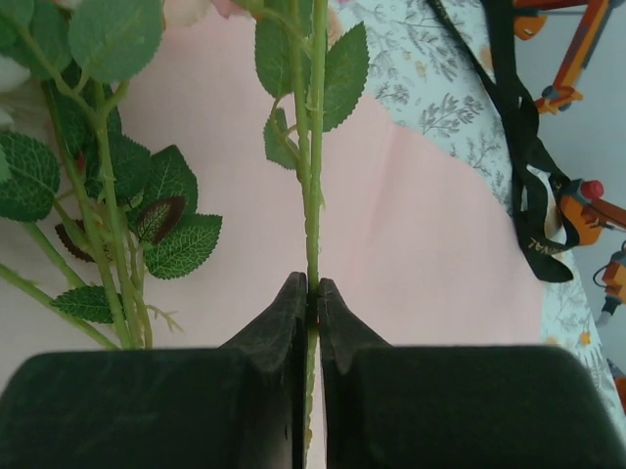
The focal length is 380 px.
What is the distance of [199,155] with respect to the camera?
21.0cm

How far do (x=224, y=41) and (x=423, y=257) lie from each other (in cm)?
21.0

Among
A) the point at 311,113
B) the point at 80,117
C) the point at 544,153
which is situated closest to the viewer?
the point at 311,113

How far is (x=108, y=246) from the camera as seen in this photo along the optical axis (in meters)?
0.157

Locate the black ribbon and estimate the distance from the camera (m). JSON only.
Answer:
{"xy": [518, 128], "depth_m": 0.398}

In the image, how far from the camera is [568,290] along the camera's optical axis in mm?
446

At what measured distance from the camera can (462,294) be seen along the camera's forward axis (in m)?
0.329

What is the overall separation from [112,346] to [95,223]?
0.055 metres

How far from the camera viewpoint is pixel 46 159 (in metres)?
0.135

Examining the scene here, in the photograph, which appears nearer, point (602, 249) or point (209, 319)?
point (209, 319)

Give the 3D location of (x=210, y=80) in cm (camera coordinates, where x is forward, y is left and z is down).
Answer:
(21.9, 5.7, -8.9)

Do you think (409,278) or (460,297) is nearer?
(409,278)

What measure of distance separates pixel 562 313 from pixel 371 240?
0.992 feet

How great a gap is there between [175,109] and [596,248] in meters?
0.555

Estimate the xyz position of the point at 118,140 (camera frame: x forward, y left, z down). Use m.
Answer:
(0.168, 0.084, -0.042)

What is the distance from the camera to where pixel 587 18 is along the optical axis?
1.395 ft

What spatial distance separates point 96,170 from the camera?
0.154 m

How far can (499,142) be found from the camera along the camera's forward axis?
1.296 ft
